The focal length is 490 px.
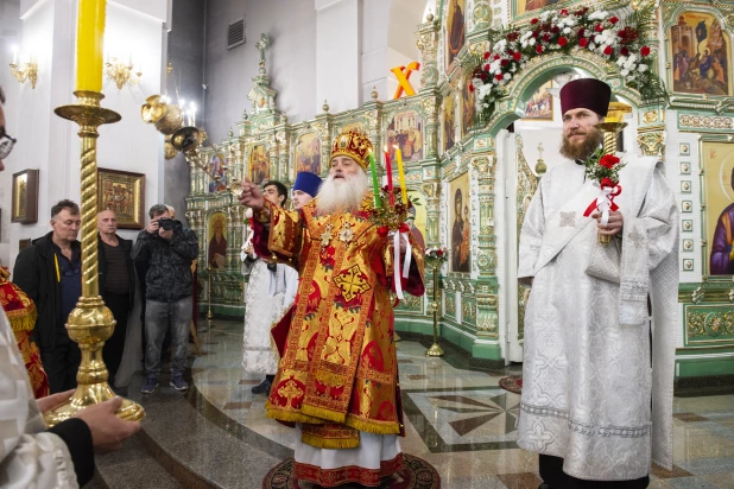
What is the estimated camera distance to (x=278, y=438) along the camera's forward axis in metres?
3.82

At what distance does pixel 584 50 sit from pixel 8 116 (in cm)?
820

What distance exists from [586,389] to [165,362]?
235 inches

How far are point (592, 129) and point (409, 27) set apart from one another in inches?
379

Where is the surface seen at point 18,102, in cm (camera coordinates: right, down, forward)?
(-510, -208, 721)

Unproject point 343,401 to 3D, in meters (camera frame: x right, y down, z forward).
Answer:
(-0.13, 0.86, 2.70)

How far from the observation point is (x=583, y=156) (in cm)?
266

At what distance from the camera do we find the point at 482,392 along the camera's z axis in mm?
5484

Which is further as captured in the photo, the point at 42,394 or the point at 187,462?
the point at 187,462

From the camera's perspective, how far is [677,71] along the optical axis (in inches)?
231

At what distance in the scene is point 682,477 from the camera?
10.4ft

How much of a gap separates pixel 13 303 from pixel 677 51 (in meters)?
7.00

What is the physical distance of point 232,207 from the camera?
1303 cm

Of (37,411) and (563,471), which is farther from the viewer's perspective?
(563,471)

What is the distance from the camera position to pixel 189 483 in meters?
3.22

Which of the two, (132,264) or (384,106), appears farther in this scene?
(384,106)

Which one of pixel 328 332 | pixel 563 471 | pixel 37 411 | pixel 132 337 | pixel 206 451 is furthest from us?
pixel 132 337

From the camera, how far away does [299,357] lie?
2855mm

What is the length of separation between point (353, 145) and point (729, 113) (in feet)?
17.2

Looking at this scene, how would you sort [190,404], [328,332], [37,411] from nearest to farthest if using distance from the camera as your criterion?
[37,411] < [328,332] < [190,404]

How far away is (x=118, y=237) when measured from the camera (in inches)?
215

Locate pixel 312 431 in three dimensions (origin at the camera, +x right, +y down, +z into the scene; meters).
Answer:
(-0.30, 1.06, 2.78)

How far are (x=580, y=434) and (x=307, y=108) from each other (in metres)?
11.3
